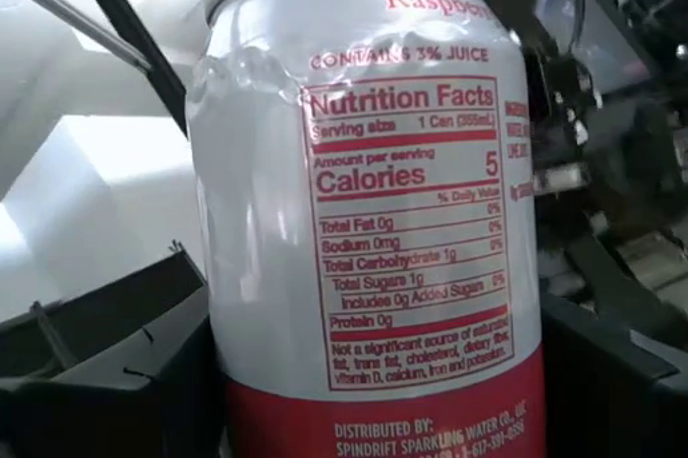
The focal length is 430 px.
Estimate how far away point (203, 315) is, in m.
0.081
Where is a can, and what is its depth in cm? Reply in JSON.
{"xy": [370, 218], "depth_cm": 6.5}
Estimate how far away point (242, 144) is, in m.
0.069
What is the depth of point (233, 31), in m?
0.073
